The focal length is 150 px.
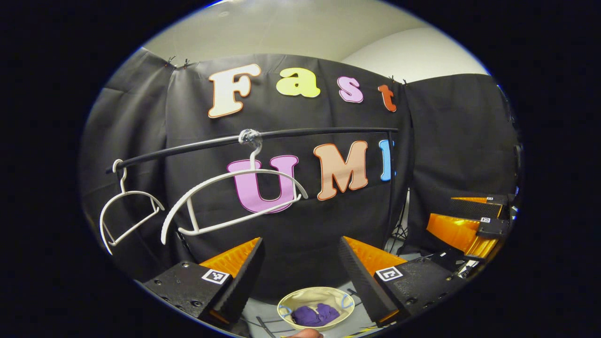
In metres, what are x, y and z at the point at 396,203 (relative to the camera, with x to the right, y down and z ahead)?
(0.683, 0.257, 0.878)

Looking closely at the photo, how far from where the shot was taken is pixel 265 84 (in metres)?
0.592

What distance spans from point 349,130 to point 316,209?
1.527ft

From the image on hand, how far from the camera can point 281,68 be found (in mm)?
612

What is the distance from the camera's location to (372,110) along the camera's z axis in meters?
0.760

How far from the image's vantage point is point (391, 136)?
427mm

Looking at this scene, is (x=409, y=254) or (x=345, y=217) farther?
(x=409, y=254)

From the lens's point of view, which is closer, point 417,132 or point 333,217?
point 333,217

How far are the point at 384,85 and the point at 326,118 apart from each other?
66.3 centimetres

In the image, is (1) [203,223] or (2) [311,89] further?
(2) [311,89]

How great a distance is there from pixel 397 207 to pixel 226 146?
114.9cm

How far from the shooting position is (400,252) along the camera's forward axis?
3.580 feet

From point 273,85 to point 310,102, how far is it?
0.202m

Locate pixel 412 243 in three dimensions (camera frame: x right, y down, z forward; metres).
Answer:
(1.137, 0.831, 1.018)

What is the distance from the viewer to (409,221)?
102.4cm

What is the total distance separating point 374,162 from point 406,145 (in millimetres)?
383

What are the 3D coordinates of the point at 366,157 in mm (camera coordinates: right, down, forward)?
(356, -84, 742)

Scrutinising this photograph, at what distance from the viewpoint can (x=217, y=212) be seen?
0.561m

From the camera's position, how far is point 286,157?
2.094 feet

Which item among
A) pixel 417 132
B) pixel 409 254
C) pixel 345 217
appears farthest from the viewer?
pixel 409 254

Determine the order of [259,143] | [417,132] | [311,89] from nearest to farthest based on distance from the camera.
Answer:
[259,143], [311,89], [417,132]

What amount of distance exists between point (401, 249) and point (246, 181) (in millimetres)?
1644

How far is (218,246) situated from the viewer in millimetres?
550
